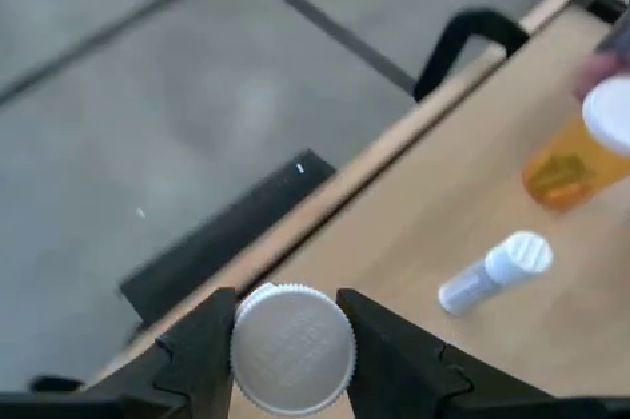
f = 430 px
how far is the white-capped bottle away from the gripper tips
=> around 23 millimetres
